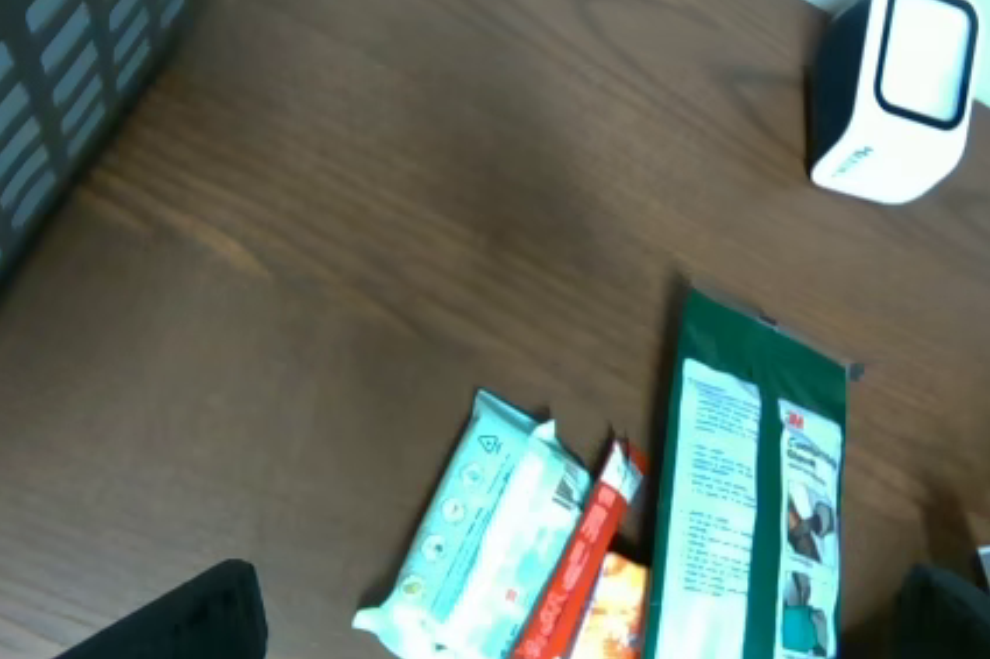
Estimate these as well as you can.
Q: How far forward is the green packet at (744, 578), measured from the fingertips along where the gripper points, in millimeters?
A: 218mm
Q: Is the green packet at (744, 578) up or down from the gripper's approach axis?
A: down
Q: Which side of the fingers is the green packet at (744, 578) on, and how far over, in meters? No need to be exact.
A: right by 0.09m
